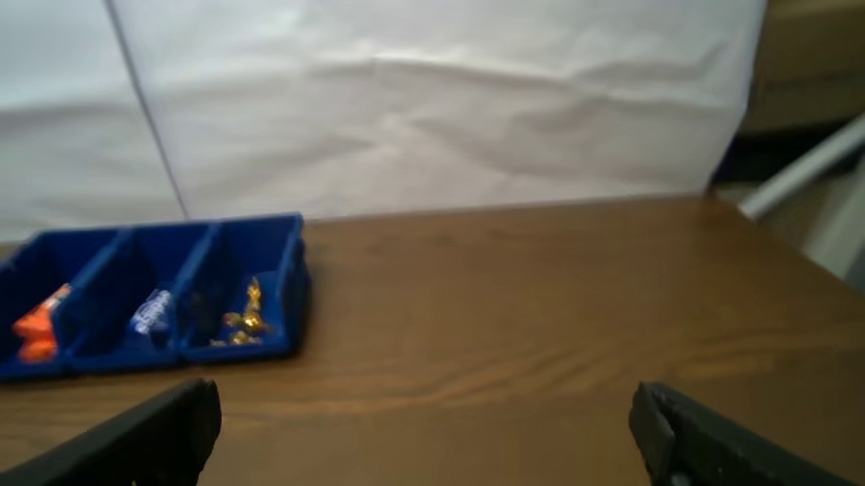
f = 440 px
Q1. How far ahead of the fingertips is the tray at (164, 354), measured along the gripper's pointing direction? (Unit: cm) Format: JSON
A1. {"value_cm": 22.5}

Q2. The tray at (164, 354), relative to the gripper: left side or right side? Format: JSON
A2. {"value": "left"}

